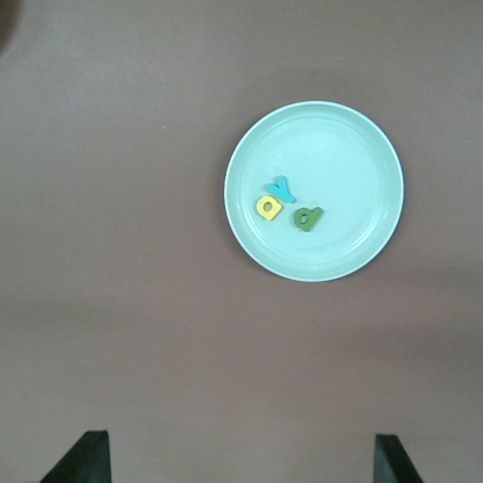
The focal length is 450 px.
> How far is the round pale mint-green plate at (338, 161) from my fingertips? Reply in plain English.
The gap between the jaw tips and the round pale mint-green plate is about 0.402m.
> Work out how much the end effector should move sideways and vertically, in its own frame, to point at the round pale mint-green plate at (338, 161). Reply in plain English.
To center the round pale mint-green plate at (338, 161) on the tool axis, the gripper moves 0.085m right and 0.153m up.
